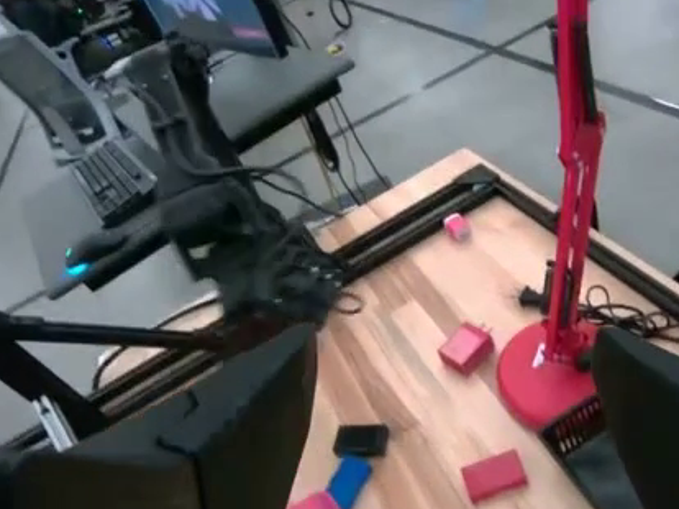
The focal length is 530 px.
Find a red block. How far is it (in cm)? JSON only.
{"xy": [496, 475], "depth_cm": 54.6}
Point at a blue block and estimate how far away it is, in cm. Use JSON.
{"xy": [350, 476], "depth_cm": 59.5}
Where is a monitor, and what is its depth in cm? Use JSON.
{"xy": [212, 9], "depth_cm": 104.2}
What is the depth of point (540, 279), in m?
0.745
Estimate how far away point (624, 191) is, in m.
2.153
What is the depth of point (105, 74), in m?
2.955
